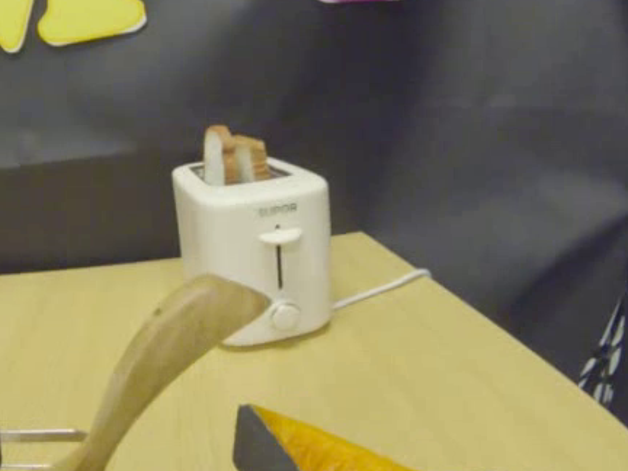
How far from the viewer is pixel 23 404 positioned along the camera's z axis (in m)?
0.325

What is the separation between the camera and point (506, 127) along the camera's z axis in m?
0.650

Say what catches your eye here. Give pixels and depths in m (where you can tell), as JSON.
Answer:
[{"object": "toaster", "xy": [253, 247], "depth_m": 0.424}, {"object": "wooden spoon", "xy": [128, 403]}]

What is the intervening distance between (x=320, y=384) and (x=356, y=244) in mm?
337

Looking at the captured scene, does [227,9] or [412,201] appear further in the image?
[412,201]

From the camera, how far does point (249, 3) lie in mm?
526

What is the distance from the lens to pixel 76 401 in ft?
1.124

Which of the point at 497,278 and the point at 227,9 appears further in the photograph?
the point at 497,278

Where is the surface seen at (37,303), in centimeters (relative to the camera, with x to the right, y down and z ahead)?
(-33.7, 9.7, 51.4)

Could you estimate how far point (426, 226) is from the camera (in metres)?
0.691

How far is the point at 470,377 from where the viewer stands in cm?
41.1

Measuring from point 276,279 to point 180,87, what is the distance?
0.986ft

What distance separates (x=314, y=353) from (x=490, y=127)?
0.441m

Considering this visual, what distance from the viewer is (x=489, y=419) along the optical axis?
35.3 cm

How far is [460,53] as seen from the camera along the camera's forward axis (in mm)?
600

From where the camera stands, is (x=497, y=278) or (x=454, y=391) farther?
(x=497, y=278)

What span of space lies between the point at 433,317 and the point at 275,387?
8.33 inches

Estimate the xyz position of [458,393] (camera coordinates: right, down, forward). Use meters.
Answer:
(0.139, 0.147, 0.389)
